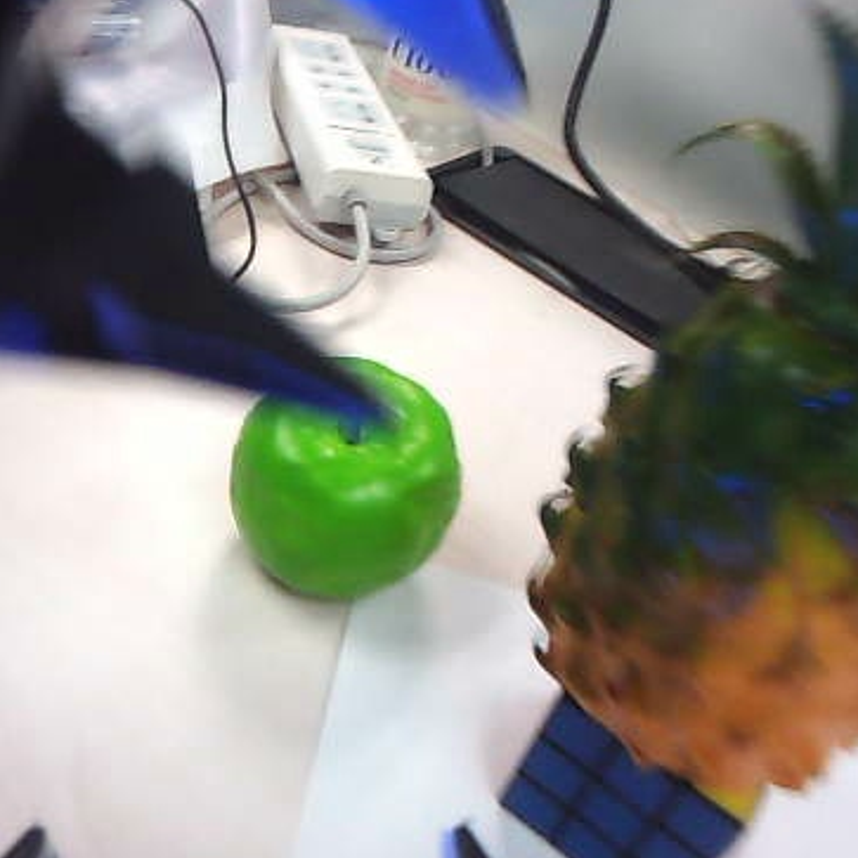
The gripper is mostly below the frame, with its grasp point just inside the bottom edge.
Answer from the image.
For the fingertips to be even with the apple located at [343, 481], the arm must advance 8.4 in.
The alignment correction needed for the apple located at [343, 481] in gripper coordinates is 0.1 in to the right and 4.3 in down.
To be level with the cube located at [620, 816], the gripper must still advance 5.4 in.
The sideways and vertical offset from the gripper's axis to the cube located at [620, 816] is 3.2 in to the right and 6.6 in down.
